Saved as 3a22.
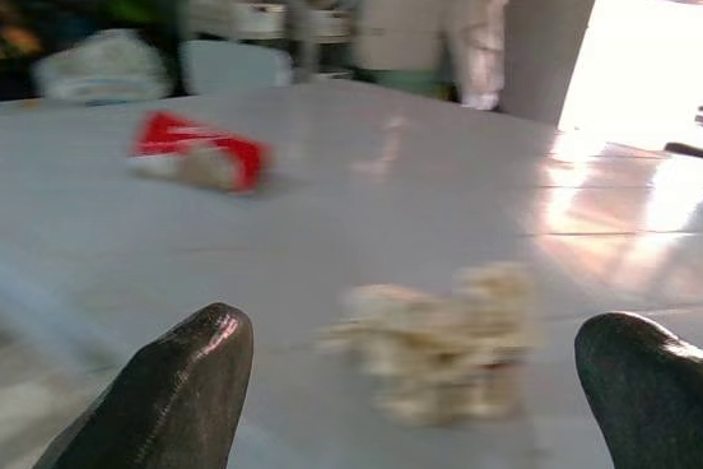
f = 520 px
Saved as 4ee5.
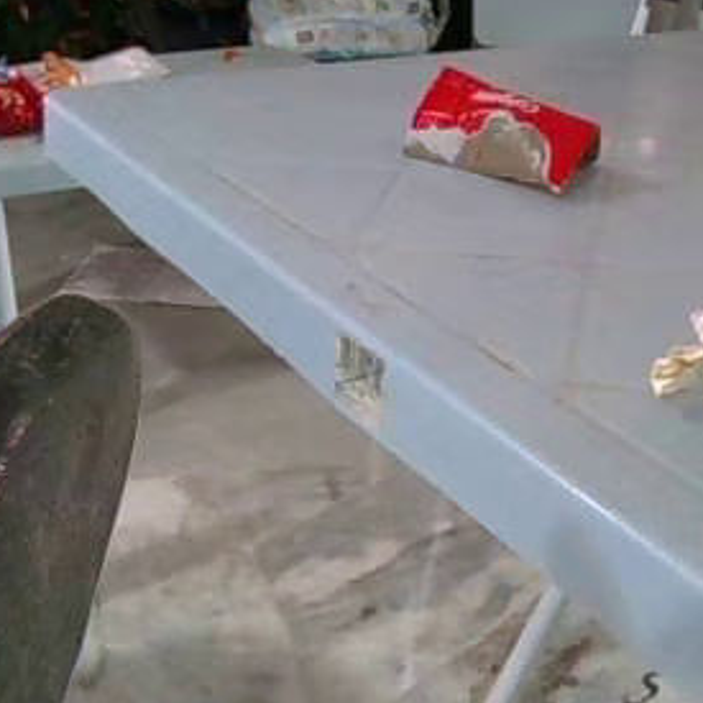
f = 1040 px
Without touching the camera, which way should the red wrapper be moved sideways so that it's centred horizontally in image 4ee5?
Left.
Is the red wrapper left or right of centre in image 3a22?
Left.
